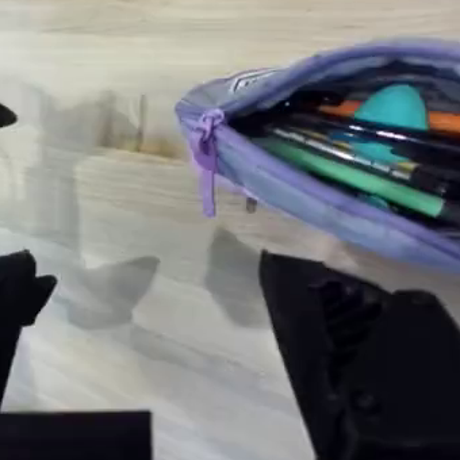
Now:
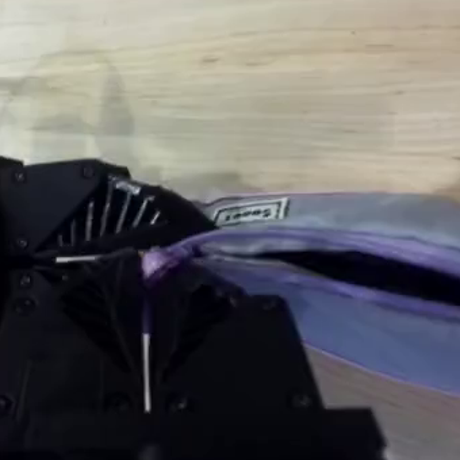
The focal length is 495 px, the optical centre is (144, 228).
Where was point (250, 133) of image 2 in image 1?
[258, 30]
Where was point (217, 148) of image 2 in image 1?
[226, 45]
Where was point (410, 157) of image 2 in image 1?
hidden
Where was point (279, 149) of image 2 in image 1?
[284, 45]
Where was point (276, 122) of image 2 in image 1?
[283, 19]
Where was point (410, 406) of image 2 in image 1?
[387, 267]
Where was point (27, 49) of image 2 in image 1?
out of view
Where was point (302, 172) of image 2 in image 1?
hidden
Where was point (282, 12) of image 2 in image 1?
out of view
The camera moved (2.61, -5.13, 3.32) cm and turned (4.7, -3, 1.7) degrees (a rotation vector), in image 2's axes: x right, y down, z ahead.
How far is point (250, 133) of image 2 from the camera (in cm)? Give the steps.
In image 1: (258, 30)
Lens distortion: small
With the camera's turn undone = (258, 30) rotated by (-4.7, 3, -1.7) degrees = (277, 70)
Disparity in y = 70 − 133 = -63 px
Pixels from centre = 70 − 228 = -158 px
Depth = (focal length × move down − pixels from centre × move ahead) / disparity = (495 × (-5.13) − (-158) × 3.32) / (-63) = (-2539.35 − (-524.56)) / (-63) = -2014.79 / (-63) = 32.0 cm
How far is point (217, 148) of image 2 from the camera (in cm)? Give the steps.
In image 1: (226, 45)
Lens distortion: small
With the camera's turn undone = (226, 45) rotated by (-4.7, 3, -1.7) degrees = (246, 86)
Disparity in y = 86 − 148 = -62 px
Pixels from centre = 86 − 228 = -142 px
Depth = (focal length × move down − pixels from centre × move ahead) / disparity = (495 × (-5.13) − (-142) × 3.32) / (-62) = (-2539.35 − (-471.44)) / (-62) = -2067.91 / (-62) = 33.4 cm
